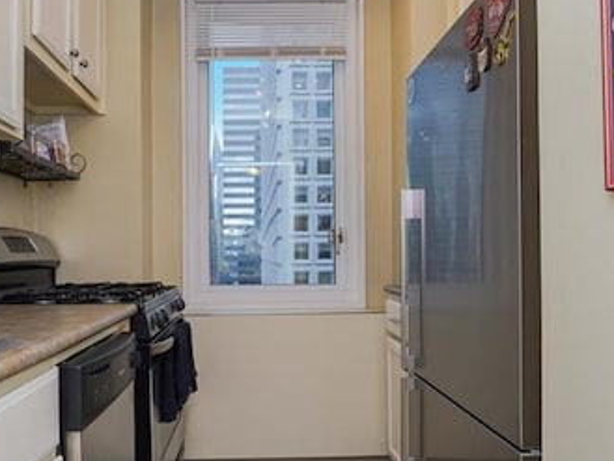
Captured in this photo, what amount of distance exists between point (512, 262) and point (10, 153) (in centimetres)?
163

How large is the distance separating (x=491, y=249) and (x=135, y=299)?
112 cm

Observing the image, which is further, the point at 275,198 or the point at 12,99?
the point at 275,198

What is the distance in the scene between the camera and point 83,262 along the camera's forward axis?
245 centimetres

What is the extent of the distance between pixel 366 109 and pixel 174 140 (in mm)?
1035

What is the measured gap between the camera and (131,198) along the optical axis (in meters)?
2.47

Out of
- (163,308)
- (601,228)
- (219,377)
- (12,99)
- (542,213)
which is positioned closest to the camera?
(601,228)

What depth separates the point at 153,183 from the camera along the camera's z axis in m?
2.76

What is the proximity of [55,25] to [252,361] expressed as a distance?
1.75 metres

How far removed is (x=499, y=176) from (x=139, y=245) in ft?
5.60

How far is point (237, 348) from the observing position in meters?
2.70

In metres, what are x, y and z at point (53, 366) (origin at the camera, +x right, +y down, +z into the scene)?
(-0.52, 0.28, 1.03)

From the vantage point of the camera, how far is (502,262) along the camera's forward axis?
1.28 metres

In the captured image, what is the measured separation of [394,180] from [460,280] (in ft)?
4.78

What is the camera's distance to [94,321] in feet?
4.17

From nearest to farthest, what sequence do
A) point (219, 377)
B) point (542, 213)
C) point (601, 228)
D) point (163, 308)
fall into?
point (601, 228) → point (542, 213) → point (163, 308) → point (219, 377)

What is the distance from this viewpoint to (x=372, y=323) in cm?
279

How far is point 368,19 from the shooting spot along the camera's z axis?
299 centimetres

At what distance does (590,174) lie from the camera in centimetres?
104

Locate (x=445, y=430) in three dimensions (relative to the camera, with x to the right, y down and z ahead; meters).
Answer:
(0.39, 0.57, 1.57)

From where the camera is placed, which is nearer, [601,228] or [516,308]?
[601,228]

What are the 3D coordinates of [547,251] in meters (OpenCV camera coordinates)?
(0.49, 0.05, 1.18)

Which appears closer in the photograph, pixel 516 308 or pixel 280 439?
pixel 516 308
